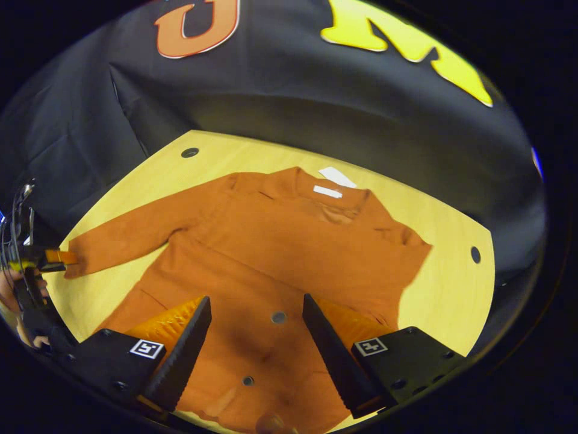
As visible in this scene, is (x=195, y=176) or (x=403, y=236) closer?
(x=403, y=236)

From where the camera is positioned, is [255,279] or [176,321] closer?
[176,321]

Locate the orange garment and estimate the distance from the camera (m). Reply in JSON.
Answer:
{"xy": [267, 252], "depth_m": 0.276}

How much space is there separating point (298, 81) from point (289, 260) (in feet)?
1.193

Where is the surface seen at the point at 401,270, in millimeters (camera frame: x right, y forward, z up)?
(186, 265, -93)

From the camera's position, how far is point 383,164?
41.3cm

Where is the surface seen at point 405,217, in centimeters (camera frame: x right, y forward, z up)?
(25.6, 36.9, 0.0)

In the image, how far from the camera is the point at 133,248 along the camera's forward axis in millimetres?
262

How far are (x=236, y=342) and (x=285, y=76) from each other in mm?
501

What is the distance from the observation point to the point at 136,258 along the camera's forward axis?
0.254 m

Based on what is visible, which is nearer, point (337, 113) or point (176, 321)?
point (176, 321)

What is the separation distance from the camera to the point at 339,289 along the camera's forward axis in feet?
0.800

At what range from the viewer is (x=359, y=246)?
11.85 inches

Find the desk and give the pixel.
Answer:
[442,301]

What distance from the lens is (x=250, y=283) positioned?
0.822ft

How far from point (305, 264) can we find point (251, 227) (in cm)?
10.8

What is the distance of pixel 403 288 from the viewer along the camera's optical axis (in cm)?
25.5

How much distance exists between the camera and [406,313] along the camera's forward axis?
0.784ft

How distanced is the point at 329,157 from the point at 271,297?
1.313 ft
